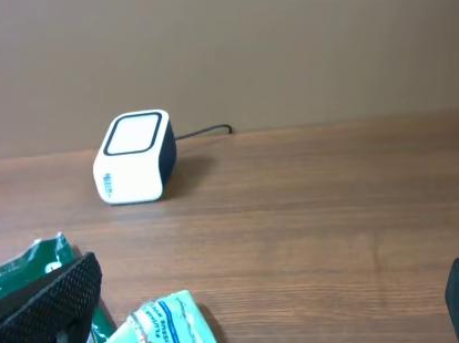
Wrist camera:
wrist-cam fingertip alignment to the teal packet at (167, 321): left: 7.6 cm, down: 15.0 cm
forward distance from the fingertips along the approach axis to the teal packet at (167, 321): 10.5 cm
